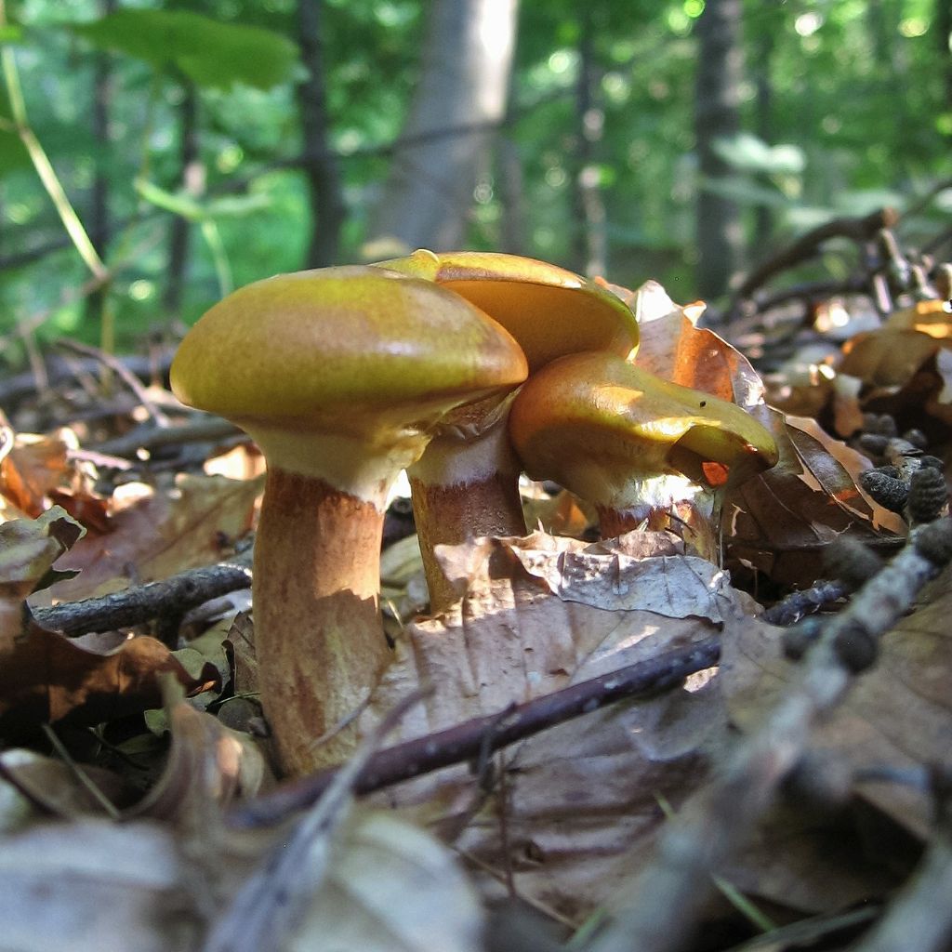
Q1. What's the physical length of the yellow-brown mushroom cap at (342, 352) (cm)? A rough figure will do. Number only.
A1. 6

Q2. Let's figure out how wide the mushroom at (331, 461) is. (in cm) A rough figure will do. Number only.
A2. 6

Q3. Give the depth of the mushroom at (331, 461) relative to the camera. (in cm) A rough figure will do. Number only.
A3. 24

Q4. For my lab report, what is the width of the dry brown leaf at (546, 656) (cm)? A rough figure will do. Number only.
A4. 7

Q5. How far away from the viewer does the dark stick at (482, 733) sit (cm)? A rough figure will do. Number only.
A5. 21

Q6. Find the real distance, not the image one, between the yellow-brown mushroom cap at (342, 352) and the mushroom at (331, 461). (in cm) A rough figure will do. Number only.
A6. 4

Q7. Give me a length estimate for the mushroom at (331, 461). (in cm) A rough figure will do. Number only.
A7. 9

